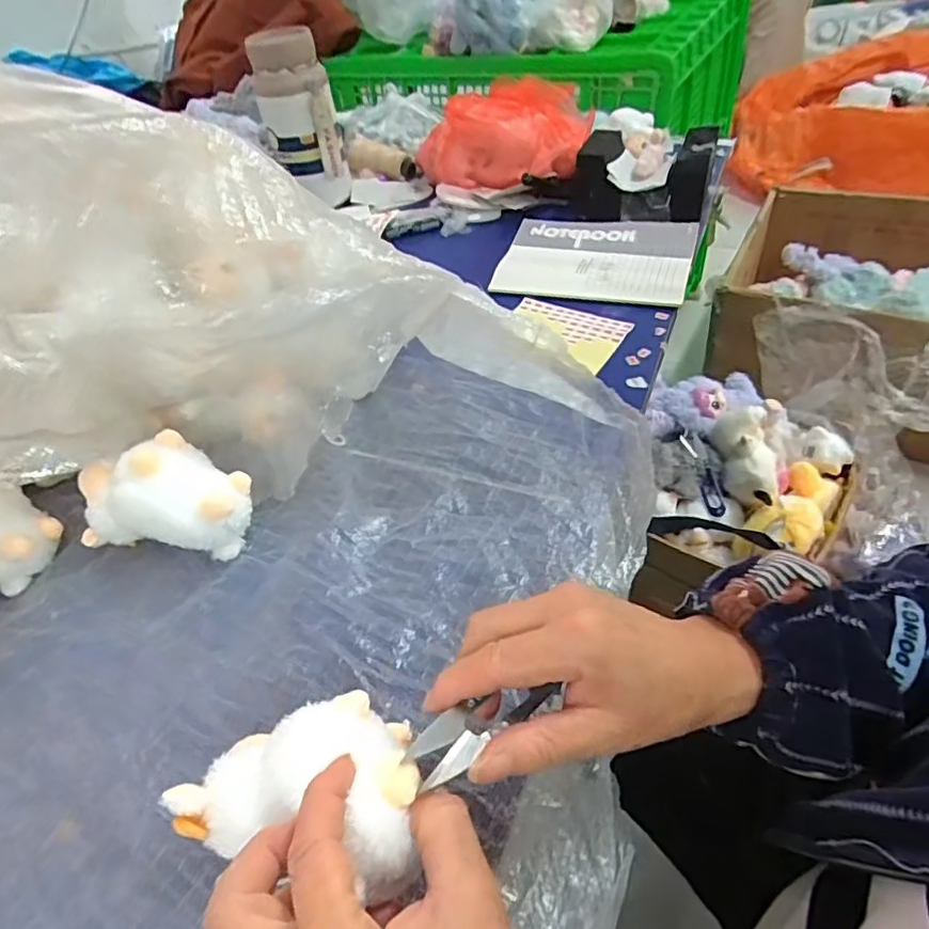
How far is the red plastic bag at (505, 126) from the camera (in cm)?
80.0
